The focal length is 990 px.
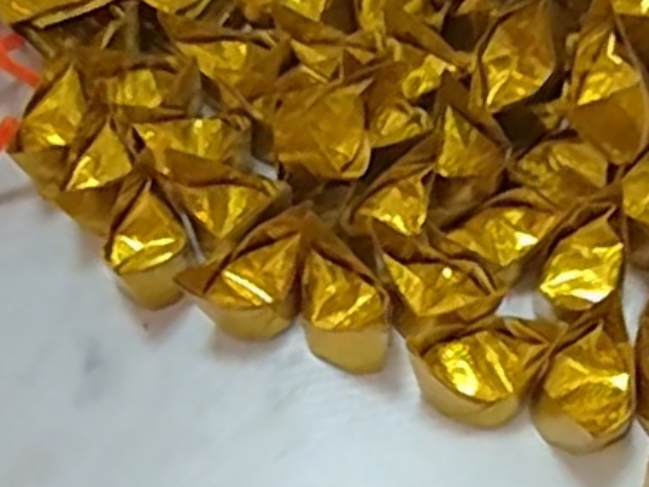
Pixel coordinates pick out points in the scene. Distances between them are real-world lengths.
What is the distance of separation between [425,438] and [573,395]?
0.058 metres

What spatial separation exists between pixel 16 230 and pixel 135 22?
0.109m

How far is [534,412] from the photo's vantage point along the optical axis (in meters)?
0.375

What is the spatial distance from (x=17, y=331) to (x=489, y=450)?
0.654ft

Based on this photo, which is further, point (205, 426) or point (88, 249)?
point (88, 249)

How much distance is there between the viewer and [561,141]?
16.56 inches

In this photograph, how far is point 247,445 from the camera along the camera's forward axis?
0.381 m

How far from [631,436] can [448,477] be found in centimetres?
7.0

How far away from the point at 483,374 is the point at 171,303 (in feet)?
0.439

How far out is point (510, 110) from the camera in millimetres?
419

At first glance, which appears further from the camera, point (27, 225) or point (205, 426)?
point (27, 225)

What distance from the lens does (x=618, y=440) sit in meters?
0.368

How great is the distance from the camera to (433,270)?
39.3cm

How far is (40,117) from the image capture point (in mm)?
444

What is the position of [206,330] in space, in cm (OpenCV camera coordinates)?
(-4.9, 3.6, 40.9)

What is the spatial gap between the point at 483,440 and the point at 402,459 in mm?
32

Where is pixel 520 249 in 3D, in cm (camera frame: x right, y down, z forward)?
(7.9, 0.2, 40.0)

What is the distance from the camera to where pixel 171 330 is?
41.1 centimetres

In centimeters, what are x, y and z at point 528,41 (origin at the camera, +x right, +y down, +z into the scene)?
(8.5, -8.4, 41.2)

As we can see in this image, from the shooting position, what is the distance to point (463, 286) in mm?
392
